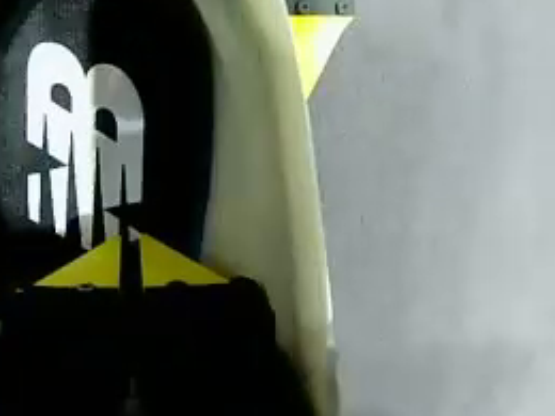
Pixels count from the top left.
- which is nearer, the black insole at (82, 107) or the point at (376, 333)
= black insole at (82, 107)
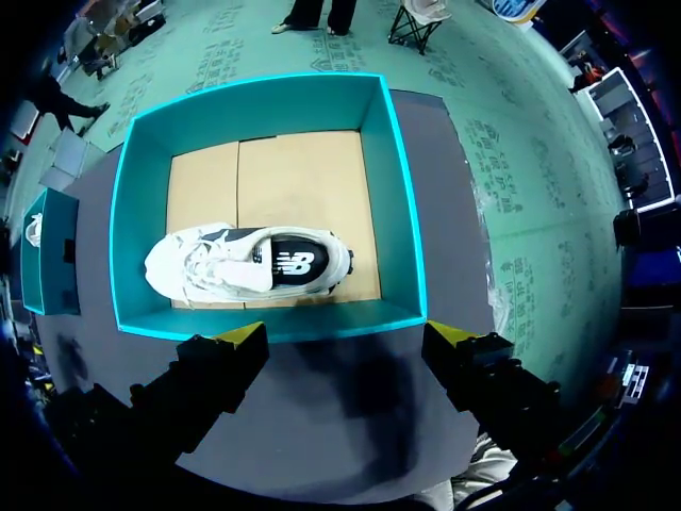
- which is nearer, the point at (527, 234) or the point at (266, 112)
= point at (266, 112)
